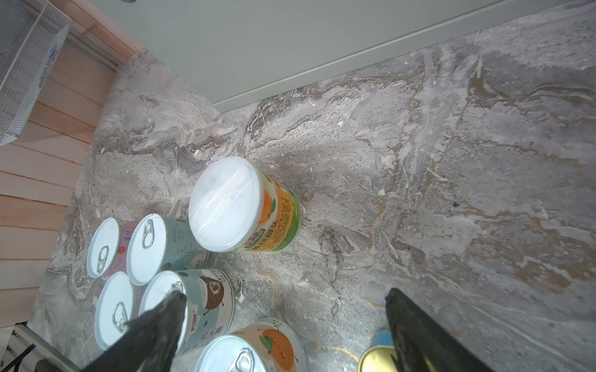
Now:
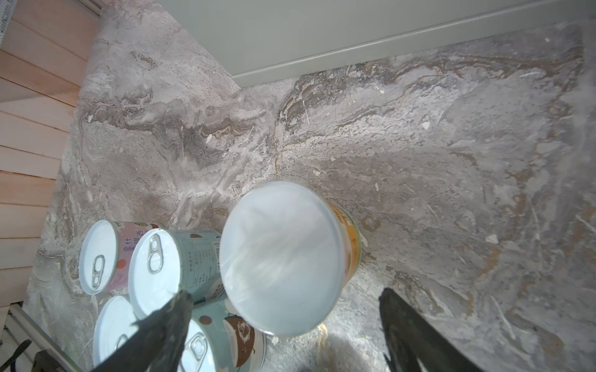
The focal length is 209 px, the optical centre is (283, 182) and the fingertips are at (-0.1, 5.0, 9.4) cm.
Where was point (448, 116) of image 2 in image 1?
[353, 116]
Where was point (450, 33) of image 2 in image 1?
[349, 63]
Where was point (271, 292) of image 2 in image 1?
[219, 221]
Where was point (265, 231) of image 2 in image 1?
[216, 187]
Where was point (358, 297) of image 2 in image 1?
[300, 251]
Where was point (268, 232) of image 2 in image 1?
[217, 187]
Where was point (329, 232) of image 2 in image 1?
[251, 179]
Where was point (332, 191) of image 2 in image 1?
[282, 177]
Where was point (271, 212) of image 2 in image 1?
[219, 175]
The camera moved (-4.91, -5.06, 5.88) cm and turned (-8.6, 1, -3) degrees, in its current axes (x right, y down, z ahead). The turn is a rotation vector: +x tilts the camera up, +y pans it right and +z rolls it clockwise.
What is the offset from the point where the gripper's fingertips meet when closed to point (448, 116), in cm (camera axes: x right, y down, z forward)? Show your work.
Same point in image 1: (353, 116)
Lens distortion: small
Without the rotation = (353, 116) rotated by (8.6, -1, 3) degrees = (357, 84)
Parallax in x = 357 - 448 = -91 px
Pixels from centre = 357 - 283 = 74 px
Depth = (focal length · move right - pixels from centre · move ahead) / parallax = (209 · (-4.91) - 74 · 5.88) / (-91) = (-1026.19 - 435.12) / (-91) = -1461.31 / (-91) = 16.1 cm
Right of the camera ≈ 12.8 cm
Down from the camera ≈ -4.7 cm
From the fingertips = (right, down, depth) - fingertips = (12.8, -4.7, 16.1) - (-0.1, 5.0, 9.4) = (12.9, -9.7, 6.7) cm
Is that point where the fingertips would close? no
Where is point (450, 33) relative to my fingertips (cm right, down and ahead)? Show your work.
Same point in image 1: (349, 63)
Lens distortion: small
Without the rotation = (349, 63) rotated by (8.6, -1, 3) degrees = (359, 22)
Parallax in x = 359 - 450 = -91 px
Pixels from centre = 359 - 283 = 76 px
Depth = (focal length · move right - pixels from centre · move ahead) / parallax = (209 · (-4.91) - 76 · 5.88) / (-91) = (-1026.19 - 446.88) / (-91) = -1473.07 / (-91) = 16.2 cm
Right of the camera ≈ 13.0 cm
Down from the camera ≈ -10.8 cm
From the fingertips = (right, down, depth) - fingertips = (13.0, -10.8, 16.2) - (-0.1, 5.0, 9.4) = (13.1, -15.8, 6.8) cm
Is that point where the fingertips would close? no
